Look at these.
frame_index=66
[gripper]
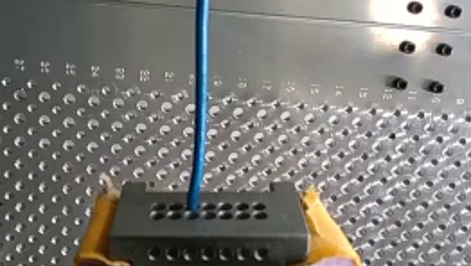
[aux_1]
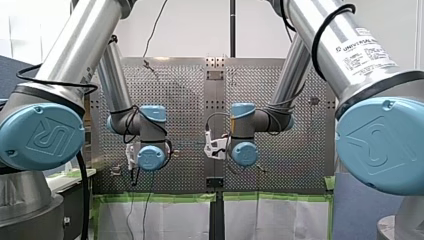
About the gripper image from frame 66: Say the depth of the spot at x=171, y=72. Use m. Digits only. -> 0.435
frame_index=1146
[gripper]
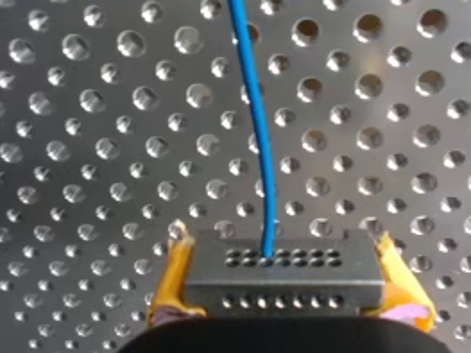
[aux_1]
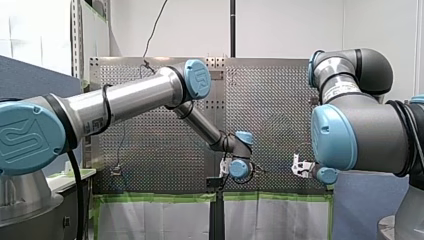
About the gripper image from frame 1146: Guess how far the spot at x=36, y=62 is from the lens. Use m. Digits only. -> 0.198
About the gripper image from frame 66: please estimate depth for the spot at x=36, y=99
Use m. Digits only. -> 0.433
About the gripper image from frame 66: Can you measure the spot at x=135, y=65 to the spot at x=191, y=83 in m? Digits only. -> 0.047
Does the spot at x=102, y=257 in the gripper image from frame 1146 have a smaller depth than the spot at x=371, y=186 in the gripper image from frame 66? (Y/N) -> Y
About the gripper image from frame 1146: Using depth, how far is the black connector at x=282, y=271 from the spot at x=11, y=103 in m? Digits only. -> 0.141
